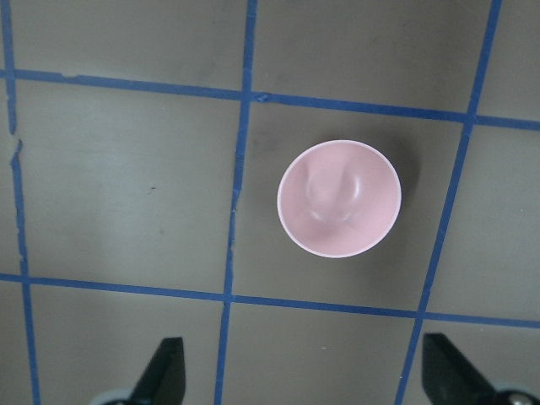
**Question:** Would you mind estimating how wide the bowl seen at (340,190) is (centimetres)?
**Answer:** 12.0 centimetres

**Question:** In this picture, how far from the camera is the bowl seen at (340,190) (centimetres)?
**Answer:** 42.9 centimetres

